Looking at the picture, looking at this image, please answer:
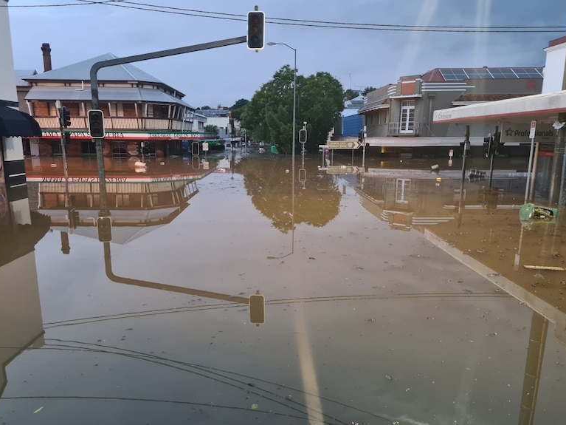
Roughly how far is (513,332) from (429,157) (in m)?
41.6

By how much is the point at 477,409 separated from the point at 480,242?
6.92 m

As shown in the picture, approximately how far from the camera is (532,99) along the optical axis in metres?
14.7

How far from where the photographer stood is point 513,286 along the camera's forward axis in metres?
7.30

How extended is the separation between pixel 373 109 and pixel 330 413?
43964 mm

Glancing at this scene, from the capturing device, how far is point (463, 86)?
131 ft

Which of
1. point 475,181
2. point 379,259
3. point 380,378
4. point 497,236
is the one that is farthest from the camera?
point 475,181

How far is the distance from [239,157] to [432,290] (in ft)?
137

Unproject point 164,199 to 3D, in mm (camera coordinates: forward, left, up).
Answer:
(16925, 4925, 520)

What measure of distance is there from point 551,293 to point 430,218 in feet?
21.1

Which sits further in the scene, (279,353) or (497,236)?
(497,236)

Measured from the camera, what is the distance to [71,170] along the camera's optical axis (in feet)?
94.5

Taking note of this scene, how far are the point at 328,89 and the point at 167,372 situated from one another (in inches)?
2011

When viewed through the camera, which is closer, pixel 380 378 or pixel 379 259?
pixel 380 378

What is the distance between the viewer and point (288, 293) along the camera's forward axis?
6.94m

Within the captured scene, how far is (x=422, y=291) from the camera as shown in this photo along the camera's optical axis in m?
7.06

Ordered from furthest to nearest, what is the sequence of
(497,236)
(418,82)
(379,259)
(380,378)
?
(418,82) → (497,236) → (379,259) → (380,378)

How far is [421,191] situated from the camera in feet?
63.9

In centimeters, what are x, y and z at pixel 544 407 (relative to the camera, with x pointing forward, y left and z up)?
(410, -257, -192)

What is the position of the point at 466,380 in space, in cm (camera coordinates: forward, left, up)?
(455, -201, -184)

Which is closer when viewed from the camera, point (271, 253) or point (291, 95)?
point (271, 253)

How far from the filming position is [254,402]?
4.12 meters

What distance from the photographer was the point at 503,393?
4.33 meters
